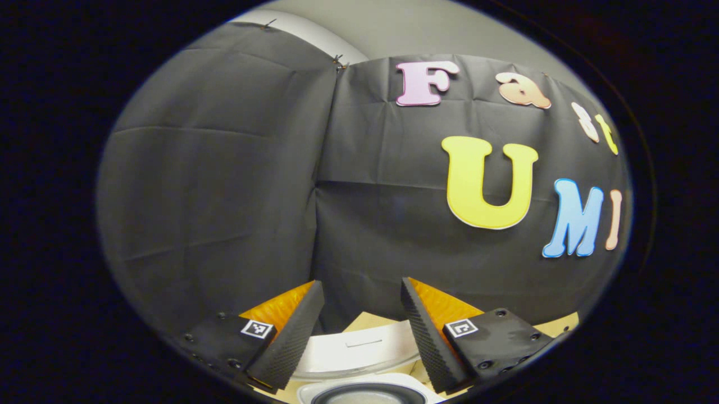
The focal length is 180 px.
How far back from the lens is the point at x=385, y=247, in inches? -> 25.2 inches
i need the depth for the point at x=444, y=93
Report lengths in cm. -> 53.9 centimetres
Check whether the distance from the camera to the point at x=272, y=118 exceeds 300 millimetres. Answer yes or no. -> yes
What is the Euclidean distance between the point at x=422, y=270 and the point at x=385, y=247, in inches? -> 6.7 inches
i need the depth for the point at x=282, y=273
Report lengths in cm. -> 62.4 centimetres
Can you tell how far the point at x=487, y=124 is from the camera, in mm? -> 464 millimetres
